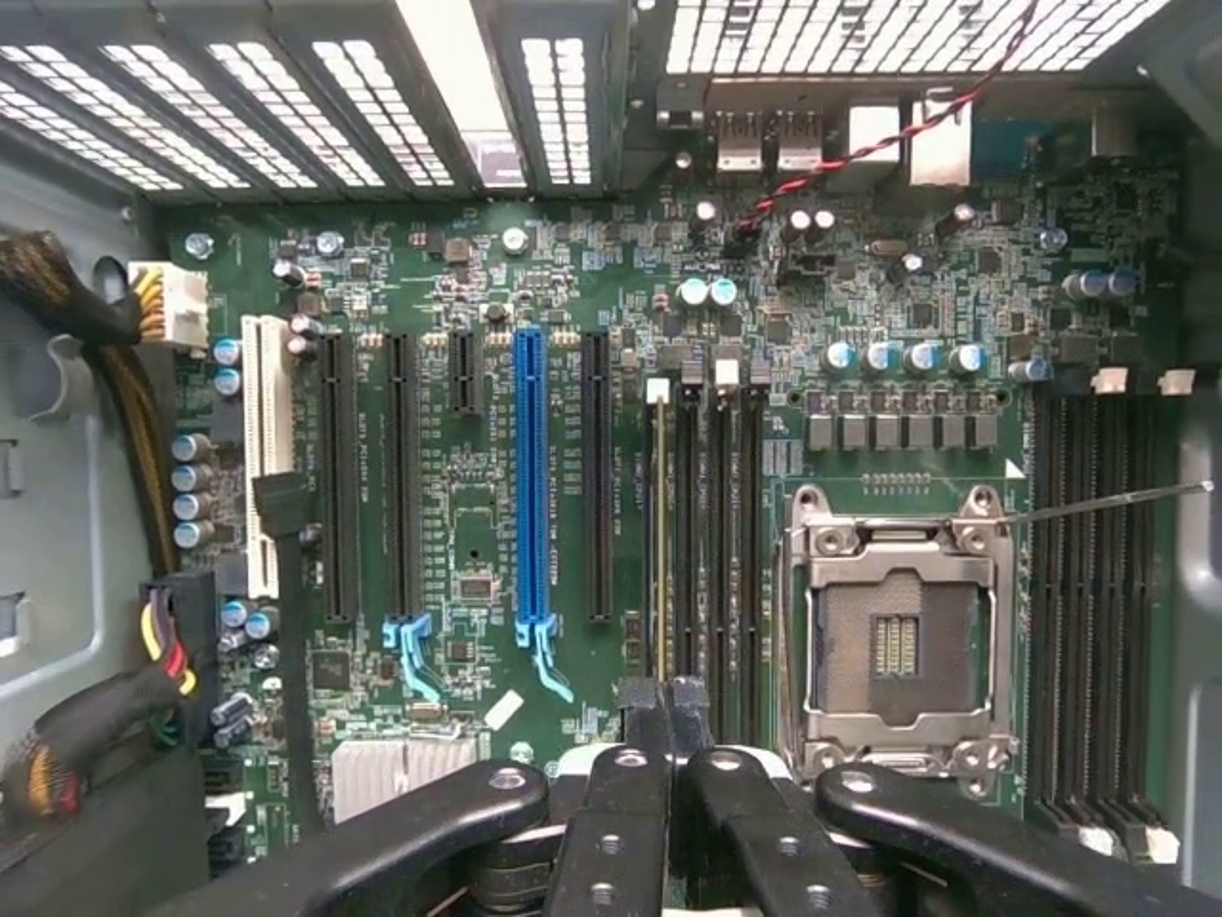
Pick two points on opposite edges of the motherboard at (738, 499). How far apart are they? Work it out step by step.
Physical size ≈ 31.2 cm
Edges: (178, 530), (1158, 476)
Size in the image = sqrt((1158 - 178)^2 + (530 - 476)^2) = 981 px
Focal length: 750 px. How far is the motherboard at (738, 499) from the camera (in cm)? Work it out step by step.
Depth = focal length * physical size / size in the image = 750 * 31.2 / 981 = 23.9 cm
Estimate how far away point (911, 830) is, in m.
0.09
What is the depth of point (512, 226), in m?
0.24
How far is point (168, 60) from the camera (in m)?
0.15
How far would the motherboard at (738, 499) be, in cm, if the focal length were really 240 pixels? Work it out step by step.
Depth = focal length * physical size / size in the image = 240 * 31.2 / 981 = 7.6 cm
